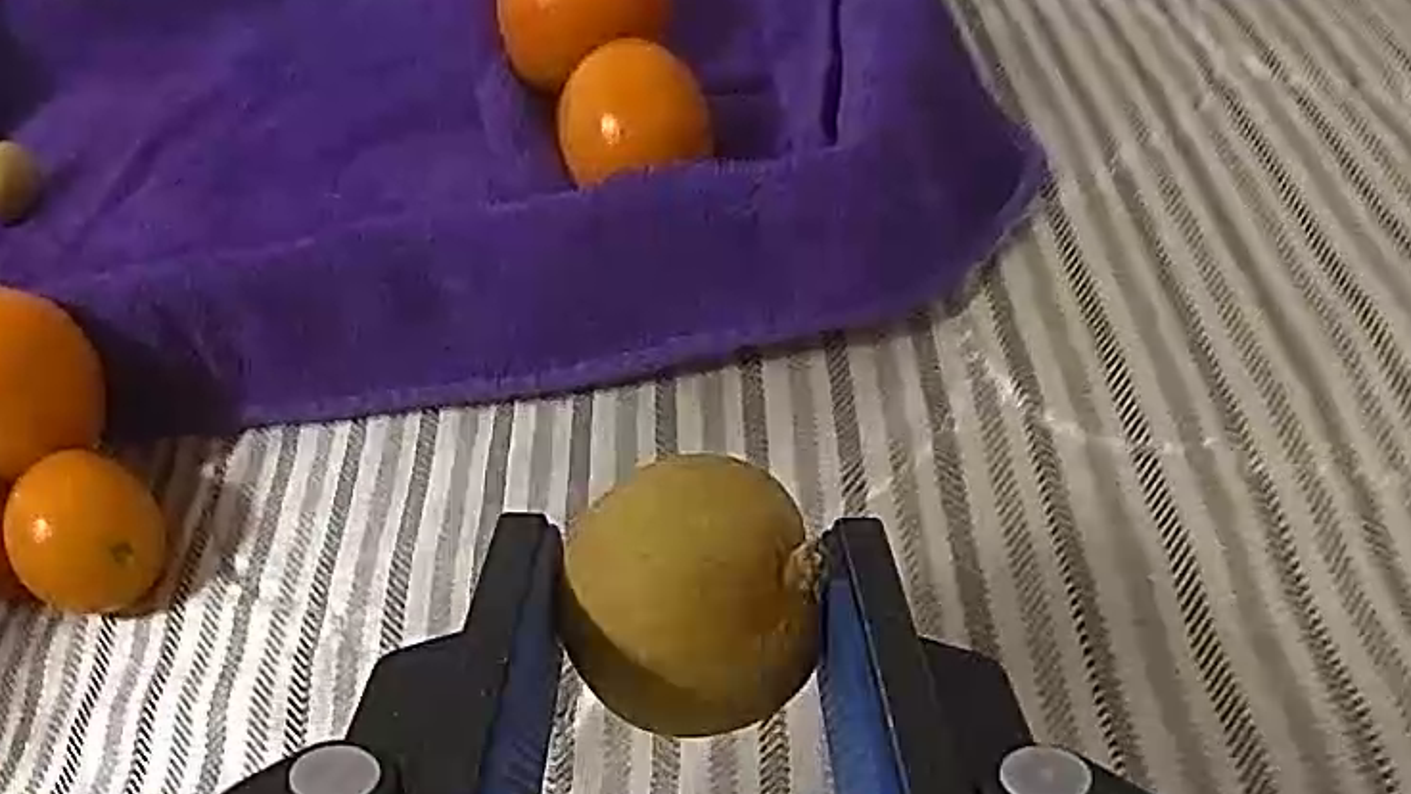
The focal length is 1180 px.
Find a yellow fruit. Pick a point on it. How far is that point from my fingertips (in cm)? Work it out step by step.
Where the fingertips would meet: at (699, 576), depth ≈ 12.9 cm
Yellow fruit: at (685, 593), depth ≈ 10.1 cm
Forward = object depth − fingertip depth = 10.1 − 12.9 = -2.8 cm
Right of the fingertips ≈ -0.1 cm
Down from the fingertips ≈ -0.6 cm
Total distance = √(forward² + right² + down²) = √((-2.8)² + (-0.1)² + (-0.6)²) = 2.9 cm
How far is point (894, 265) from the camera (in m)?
0.203
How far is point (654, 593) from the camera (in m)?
0.102
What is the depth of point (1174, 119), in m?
0.240
